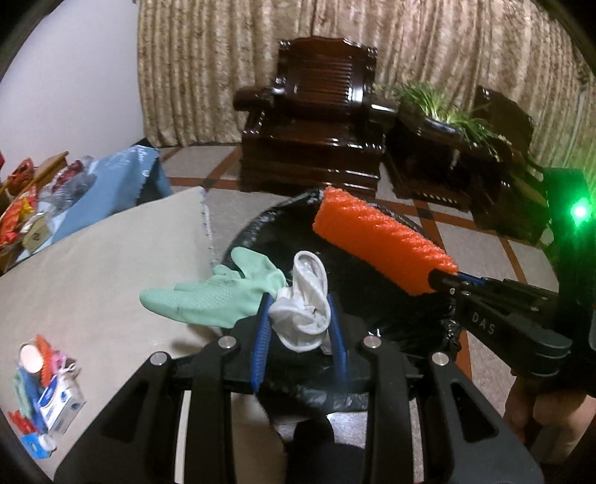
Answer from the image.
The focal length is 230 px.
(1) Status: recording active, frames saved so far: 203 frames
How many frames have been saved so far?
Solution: So far, 203 frames have been saved.
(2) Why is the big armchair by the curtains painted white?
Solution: It isn't white; the armchair by the curtains is dark brown wood.
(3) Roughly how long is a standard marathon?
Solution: About 42 kilometres
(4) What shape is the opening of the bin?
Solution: The bin's opening is round.
(5) What's nearer the camera in this picture, the black-lined trash bin at (373, 298) or the orange sleeve at (380, 242)?
Solution: the orange sleeve
(6) Estimate the depth separation of the surface at (170, 116) relative to the green rubber glove at (209, 294).
Solution: about 165.1 centimeters
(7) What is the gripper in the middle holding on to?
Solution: A bunched-up white, glove-like item
